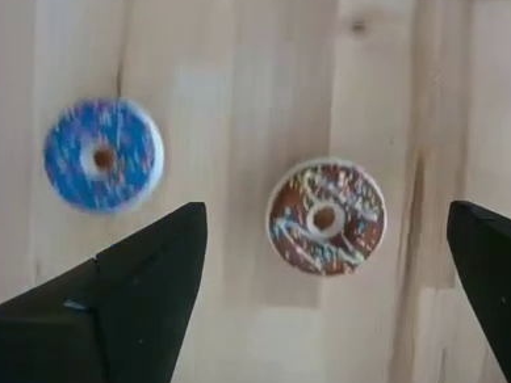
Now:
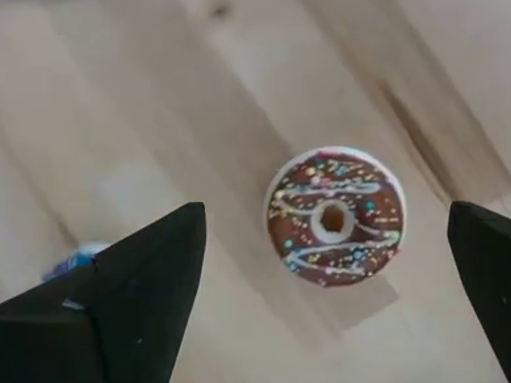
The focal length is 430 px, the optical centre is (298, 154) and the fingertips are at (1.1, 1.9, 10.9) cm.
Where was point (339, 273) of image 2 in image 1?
[304, 257]
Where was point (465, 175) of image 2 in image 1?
[427, 255]
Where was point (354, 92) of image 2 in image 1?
[400, 146]
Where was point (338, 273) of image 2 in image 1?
[304, 257]
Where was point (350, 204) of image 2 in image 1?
[348, 216]
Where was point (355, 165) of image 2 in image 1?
[371, 194]
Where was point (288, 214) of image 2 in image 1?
[303, 192]
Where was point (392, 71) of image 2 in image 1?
[433, 150]
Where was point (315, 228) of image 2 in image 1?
[309, 216]
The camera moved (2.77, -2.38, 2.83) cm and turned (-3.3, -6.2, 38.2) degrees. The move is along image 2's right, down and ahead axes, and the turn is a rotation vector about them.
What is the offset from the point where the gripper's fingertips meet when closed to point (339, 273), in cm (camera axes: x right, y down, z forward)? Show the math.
Match in image 1: (304, 257)
Lens distortion: small
Corrected for the turn = (304, 257) rotated by (3.3, 6.2, -38.2) degrees = (402, 193)
Disparity in y = 193 - 273 = -80 px
Pixels from centre = 193 - 154 = 39 px
Depth = (focal length * move down - pixels from centre * move ahead) / disparity = (430 * (-2.38) - 39 * 2.83) / (-80) = (-1023.4 - 110.37) / (-80) = -1133.77 / (-80) = 14.2 cm
Right of the camera = (x - centre x) * depth / focal length = (339 - 298) * 14.2 / 430 = 1.4 cm
Down from the camera = (y - centre y) * depth / focal length = (273 - 154) * 14.2 / 430 = 3.9 cm
Offset = (right, down, depth) - fingertips = (1.4, 3.9, 14.2) - (1.1, 1.9, 10.9) = (0.3, 2.0, 3.3) cm
Would the fingertips close on that exact spot? no
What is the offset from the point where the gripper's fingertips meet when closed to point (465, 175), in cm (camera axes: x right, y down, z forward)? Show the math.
Match in image 1: (427, 255)
Lens distortion: small
Corrected for the turn = (427, 255) rotated by (3.3, 6.2, -38.2) degrees = (504, 115)
Disparity in y = 115 - 175 = -60 px
Pixels from centre = 115 - 154 = -39 px
Depth = (focal length * move down - pixels from centre * move ahead) / disparity = (430 * (-2.38) - (-39) * 2.83) / (-60) = (-1023.4 - (-110.37)) / (-60) = -913.03 / (-60) = 15.2 cm
Right of the camera = (x - centre x) * depth / focal length = (465 - 298) * 15.2 / 430 = 5.9 cm
Down from the camera = (y - centre y) * depth / focal length = (175 - 154) * 15.2 / 430 = 0.7 cm
Offset = (right, down, depth) - fingertips = (5.9, 0.7, 15.2) - (1.1, 1.9, 10.9) = (4.8, -1.2, 4.3) cm
Would the fingertips close on that exact spot? no
